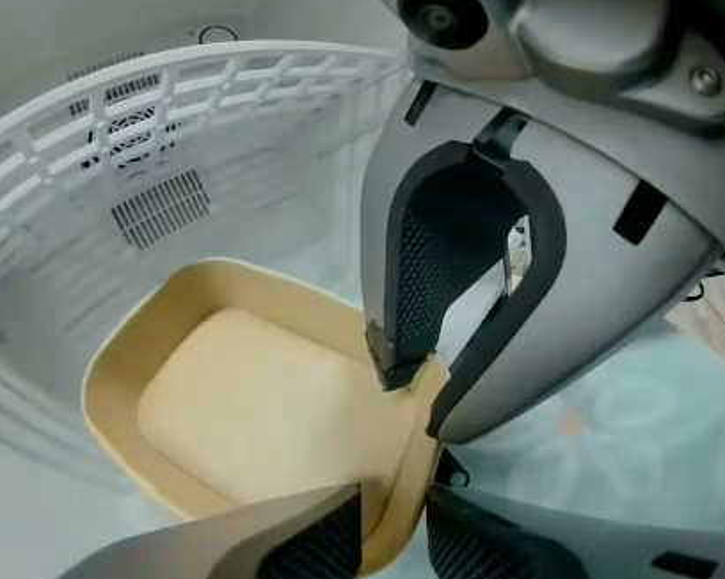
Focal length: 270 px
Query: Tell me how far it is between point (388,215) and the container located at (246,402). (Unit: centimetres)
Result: 11.6
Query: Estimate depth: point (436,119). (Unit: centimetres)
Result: 7.7
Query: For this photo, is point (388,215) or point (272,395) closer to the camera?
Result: point (388,215)
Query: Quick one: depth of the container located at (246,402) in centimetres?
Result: 13.0
